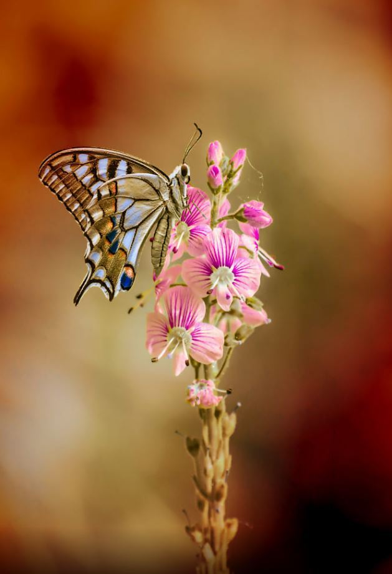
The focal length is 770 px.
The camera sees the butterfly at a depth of 215 millimeters.
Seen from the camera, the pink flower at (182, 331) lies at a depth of 205 millimeters.
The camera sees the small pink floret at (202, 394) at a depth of 200 millimeters.
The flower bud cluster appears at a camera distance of 204 millimeters.
